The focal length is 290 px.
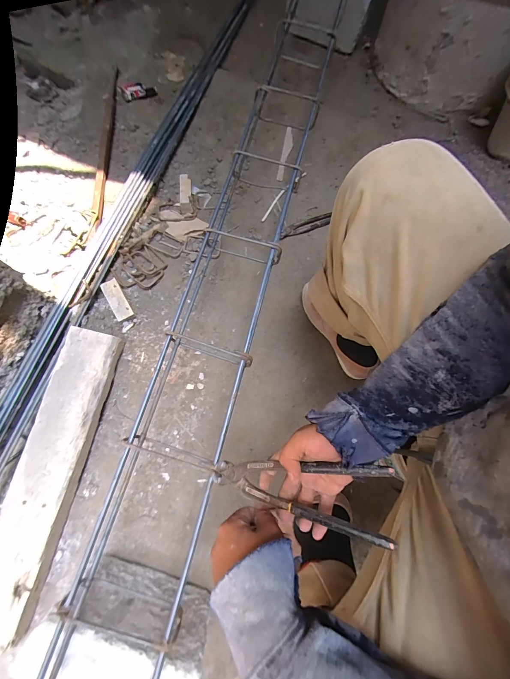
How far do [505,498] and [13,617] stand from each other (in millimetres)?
776

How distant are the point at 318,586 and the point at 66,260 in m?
0.82

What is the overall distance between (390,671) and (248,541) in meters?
0.14

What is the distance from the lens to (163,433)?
0.64m

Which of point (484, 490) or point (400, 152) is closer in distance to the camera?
point (484, 490)

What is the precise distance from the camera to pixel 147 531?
0.59 m

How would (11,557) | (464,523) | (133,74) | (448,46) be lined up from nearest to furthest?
(464,523) → (11,557) → (448,46) → (133,74)

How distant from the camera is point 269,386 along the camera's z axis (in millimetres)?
672

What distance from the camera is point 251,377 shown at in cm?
68.5

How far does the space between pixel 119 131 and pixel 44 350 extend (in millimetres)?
661

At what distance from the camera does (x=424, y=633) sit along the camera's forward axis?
25.3 centimetres

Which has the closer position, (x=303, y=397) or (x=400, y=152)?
(x=400, y=152)

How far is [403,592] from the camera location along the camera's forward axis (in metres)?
0.28

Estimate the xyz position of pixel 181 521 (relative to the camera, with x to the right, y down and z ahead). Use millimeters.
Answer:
(-153, 379, 595)

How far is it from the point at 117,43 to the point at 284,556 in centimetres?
138.9

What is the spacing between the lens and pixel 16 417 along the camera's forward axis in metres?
0.61

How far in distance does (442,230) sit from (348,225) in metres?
0.10

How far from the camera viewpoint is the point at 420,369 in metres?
0.30

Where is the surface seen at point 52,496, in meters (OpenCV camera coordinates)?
(-0.388, 0.301, 0.548)

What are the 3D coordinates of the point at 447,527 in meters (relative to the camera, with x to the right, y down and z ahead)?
(0.210, 0.206, 0.312)

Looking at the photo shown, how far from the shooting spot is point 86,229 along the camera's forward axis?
721 mm

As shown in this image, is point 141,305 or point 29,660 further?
point 141,305

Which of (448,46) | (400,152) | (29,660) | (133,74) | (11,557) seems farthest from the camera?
(133,74)
